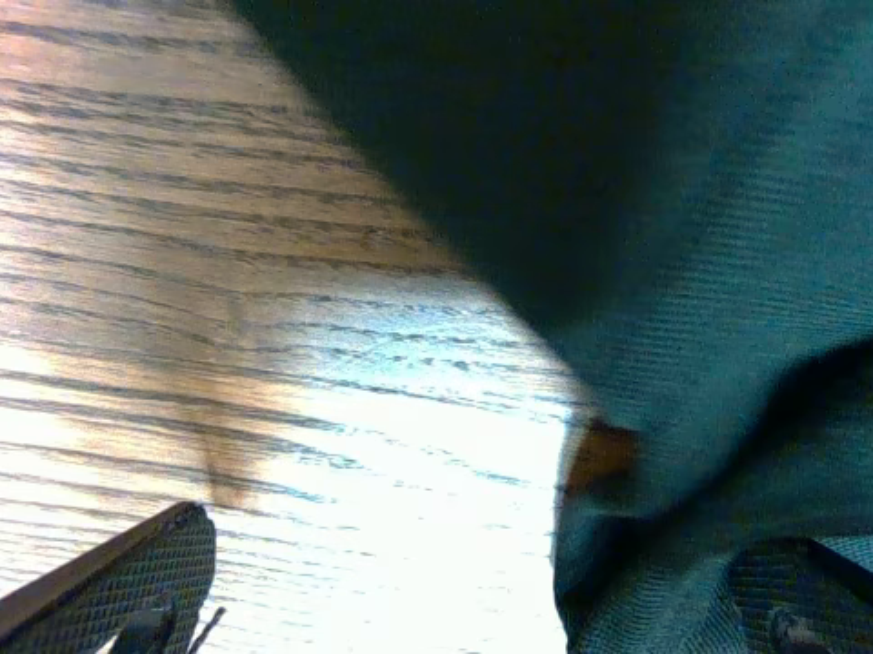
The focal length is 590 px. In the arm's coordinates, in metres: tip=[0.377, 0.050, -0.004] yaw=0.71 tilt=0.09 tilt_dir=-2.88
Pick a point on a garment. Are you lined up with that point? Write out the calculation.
Garment: at (737, 182)
Going straight down, the gripper lands at: (476, 514)
Error right in the picture: about 0.033 m
Error up in the picture: about 0.056 m
Picture right, in the arm's axes = (cos(yaw), sin(yaw)) = (cos(0.71), sin(0.71)) = (0.758, 0.652)
Picture up, in the arm's axes = (-sin(yaw), cos(yaw)) = (-0.652, 0.758)
Move = error right * picture right + error up * picture up = 0.033 * (0.758, 0.652) + 0.056 * (-0.652, 0.758) = (-0.011, 0.064) m
Goal = tip + move = (0.377, 0.050) + (-0.011, 0.064) = (0.366, 0.114) m
Length of the move = sqrt((-0.011)^2 + 0.064^2) = 0.065 m
Lined up (within 0.02 m)? 0.065 >= 0.02, so no
